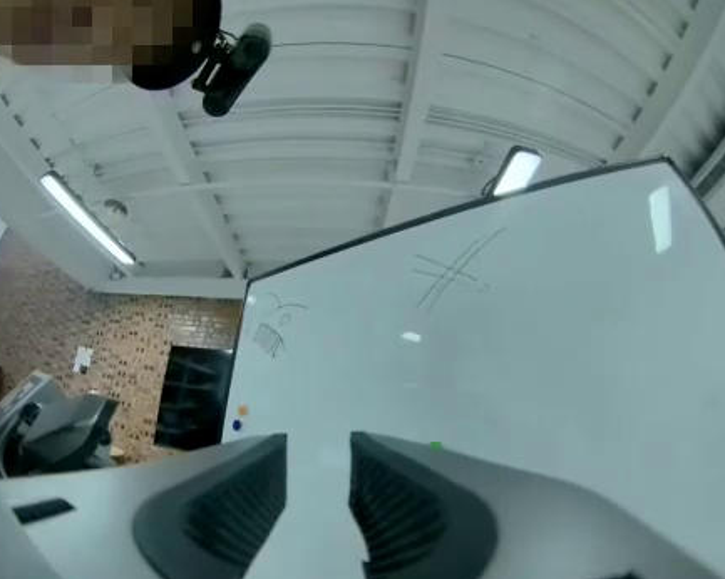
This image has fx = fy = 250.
From the lens, the spot at (x=401, y=340) is about 485 mm away.
Between the spot at (x=471, y=225) and the spot at (x=449, y=332), the one that comes first in depth is the spot at (x=449, y=332).
The distance separating the spot at (x=401, y=340) and the spot at (x=474, y=231) is roughly 273 mm.
The distance from the camera to the spot at (x=181, y=134) is 1347 mm.
The real-world distance between the spot at (x=312, y=434) and the spot at (x=471, y=225) is approximately 552 mm.
